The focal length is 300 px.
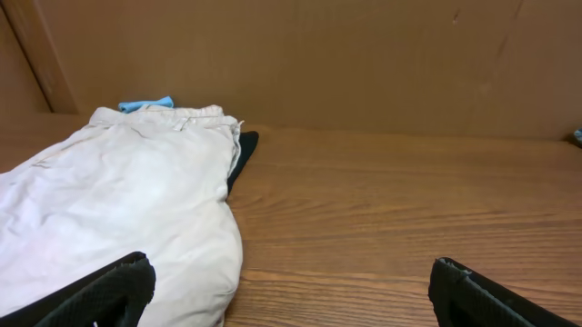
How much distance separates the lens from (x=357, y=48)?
53.1cm

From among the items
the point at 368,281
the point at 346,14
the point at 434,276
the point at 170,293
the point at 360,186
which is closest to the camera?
the point at 434,276

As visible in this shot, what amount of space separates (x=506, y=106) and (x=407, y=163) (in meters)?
0.27

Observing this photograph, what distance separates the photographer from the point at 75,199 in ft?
1.04

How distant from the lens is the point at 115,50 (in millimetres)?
550

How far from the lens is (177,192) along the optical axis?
1.135 feet

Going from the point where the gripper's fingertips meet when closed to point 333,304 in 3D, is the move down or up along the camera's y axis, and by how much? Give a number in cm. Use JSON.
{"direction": "down", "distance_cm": 9.6}

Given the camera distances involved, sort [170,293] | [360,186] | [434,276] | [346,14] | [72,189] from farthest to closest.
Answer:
[346,14] > [360,186] > [72,189] > [170,293] > [434,276]

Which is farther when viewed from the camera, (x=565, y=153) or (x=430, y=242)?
(x=565, y=153)

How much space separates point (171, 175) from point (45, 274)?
0.524ft

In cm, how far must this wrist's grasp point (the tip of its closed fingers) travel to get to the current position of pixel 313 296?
20.5

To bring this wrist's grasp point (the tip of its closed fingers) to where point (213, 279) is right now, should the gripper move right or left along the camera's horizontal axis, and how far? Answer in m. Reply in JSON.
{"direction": "left", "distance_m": 0.066}

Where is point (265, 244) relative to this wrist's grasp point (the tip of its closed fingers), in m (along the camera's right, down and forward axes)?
(-0.029, 0.056, 0.236)

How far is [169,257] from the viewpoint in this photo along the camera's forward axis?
0.873 ft

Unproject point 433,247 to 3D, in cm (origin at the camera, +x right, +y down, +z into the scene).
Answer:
(16.3, 9.6, 34.0)

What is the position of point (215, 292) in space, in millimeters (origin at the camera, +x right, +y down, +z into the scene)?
(-62, 103, 238)

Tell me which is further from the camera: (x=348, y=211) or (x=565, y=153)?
(x=565, y=153)

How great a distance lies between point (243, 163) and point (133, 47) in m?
0.32

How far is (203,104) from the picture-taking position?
606 millimetres

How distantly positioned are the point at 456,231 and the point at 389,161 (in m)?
0.18

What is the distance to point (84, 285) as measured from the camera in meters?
0.07

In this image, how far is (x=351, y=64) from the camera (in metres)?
0.55

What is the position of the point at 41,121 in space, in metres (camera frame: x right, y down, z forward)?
(-0.506, -0.087, 0.589)

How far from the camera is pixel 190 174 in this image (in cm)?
37.8

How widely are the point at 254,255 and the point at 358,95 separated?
393mm

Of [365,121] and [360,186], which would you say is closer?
[360,186]

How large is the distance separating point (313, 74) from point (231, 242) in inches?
15.05
